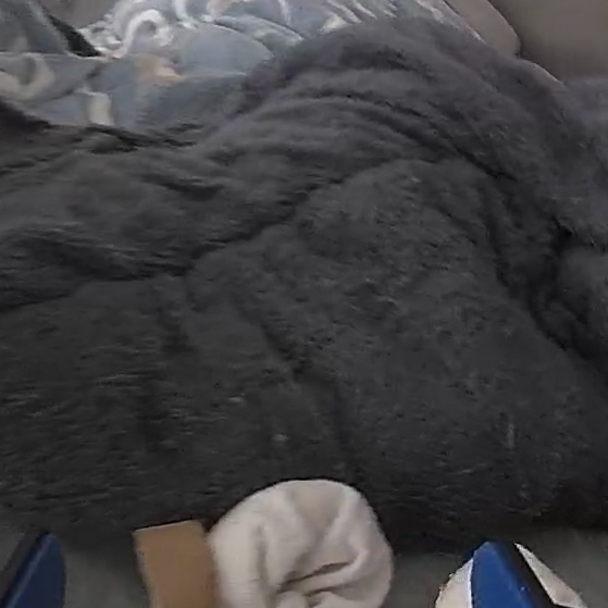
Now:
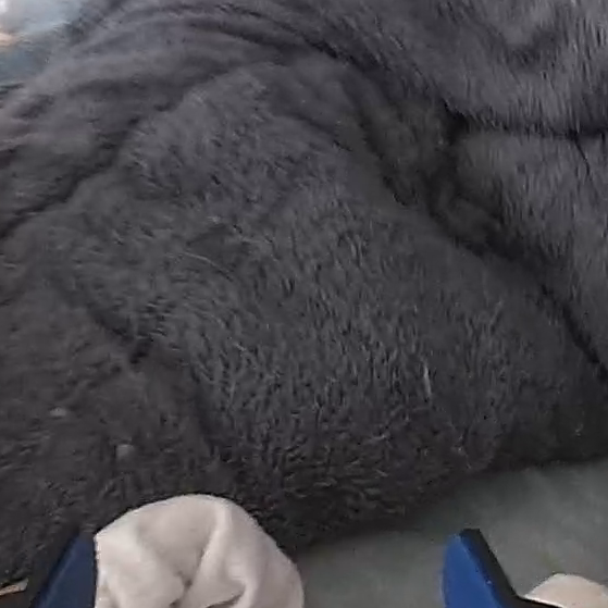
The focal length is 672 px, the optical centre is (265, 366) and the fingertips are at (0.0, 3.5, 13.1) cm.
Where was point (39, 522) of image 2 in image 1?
[202, 480]
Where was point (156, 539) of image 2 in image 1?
[302, 503]
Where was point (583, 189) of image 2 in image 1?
out of view
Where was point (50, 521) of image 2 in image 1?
[210, 481]
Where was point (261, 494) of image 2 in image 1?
[372, 495]
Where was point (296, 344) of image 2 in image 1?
[418, 387]
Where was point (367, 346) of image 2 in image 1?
[470, 399]
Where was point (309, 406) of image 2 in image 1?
[420, 435]
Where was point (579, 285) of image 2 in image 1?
out of view
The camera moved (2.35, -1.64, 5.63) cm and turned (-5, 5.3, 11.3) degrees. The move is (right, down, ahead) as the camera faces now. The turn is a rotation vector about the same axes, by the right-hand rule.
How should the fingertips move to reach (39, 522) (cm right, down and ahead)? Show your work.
Match in image 1: (202, 480)
Lens distortion: too large to triangulate
Estimated depth ≈ 16.3 cm
Right of the camera ≈ -5.8 cm
Down from the camera ≈ 4.0 cm
From the fingertips = (right, down, depth) − fingertips = (-5.8, 4.0, 16.3) − (0.0, 3.5, 13.1) = (-5.8, 0.5, 3.2) cm
Between the fingers? no
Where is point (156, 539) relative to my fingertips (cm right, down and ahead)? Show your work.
Match in image 1: (302, 503)
Lens distortion: small
Corrected for the turn = (302, 503) rotated by (5, -5.3, -11.3) degrees = (260, 439)
Disparity in x = 260 − 156 = 104 px
Pixels from centre = 260 − 265 = -5 px
Depth = (focal length × move right − pixels from centre × move ahead) / disparity = (672 × 2.35 − (-5) × 5.63) / 104 = (1579.2 − (-28.15)) / 104 = 1607.35 / 104 = 15.5 cm
Right of the camera = (x − centre x) × depth / focal length = (156 − 265) × 15.5 / 672 = -2.5 cm
Down from the camera = (y − centre y) × depth / focal length = (539 − 366) × 15.5 / 672 = 4.0 cm
From the fingertips = (right, down, depth) − fingertips = (-2.5, 4.0, 15.5) − (0.0, 3.5, 13.1) = (-2.5, 0.5, 2.4) cm
Between the fingers? no
